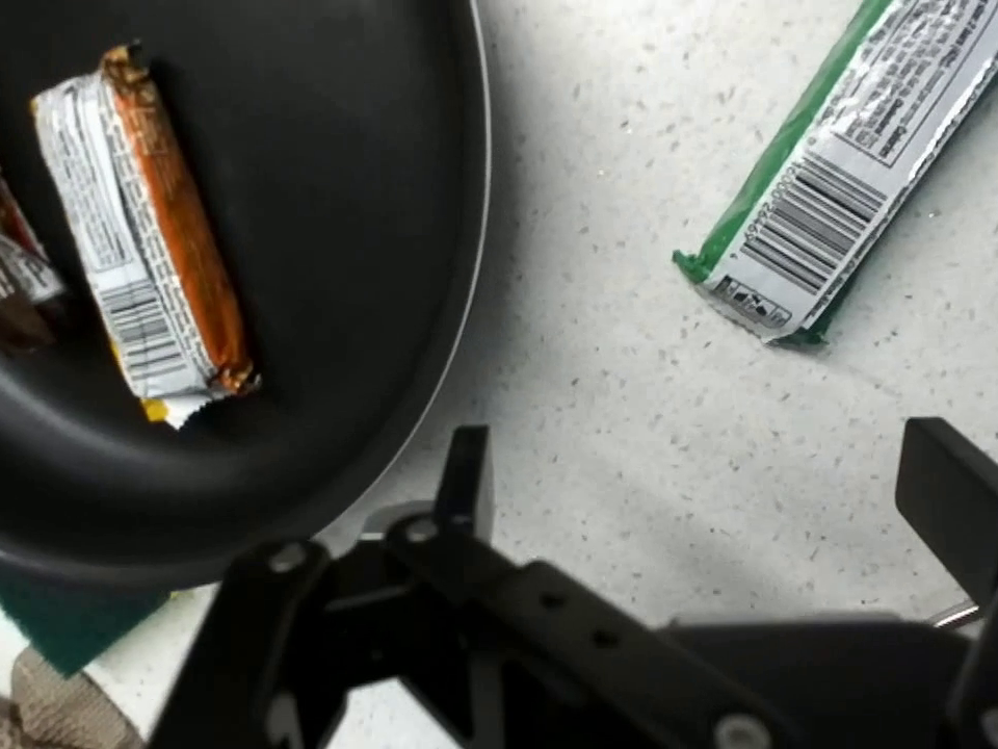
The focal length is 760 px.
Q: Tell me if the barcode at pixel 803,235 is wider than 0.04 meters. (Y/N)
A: N
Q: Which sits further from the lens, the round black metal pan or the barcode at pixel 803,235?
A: The round black metal pan
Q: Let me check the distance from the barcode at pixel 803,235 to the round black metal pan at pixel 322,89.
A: 0.158 meters
